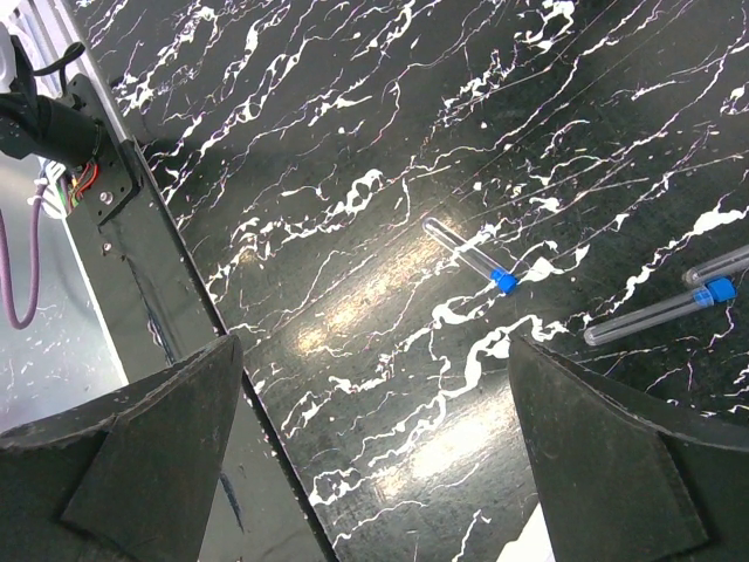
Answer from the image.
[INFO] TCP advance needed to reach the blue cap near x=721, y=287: 9.3 cm.
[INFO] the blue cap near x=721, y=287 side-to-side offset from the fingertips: 20.8 cm to the right.
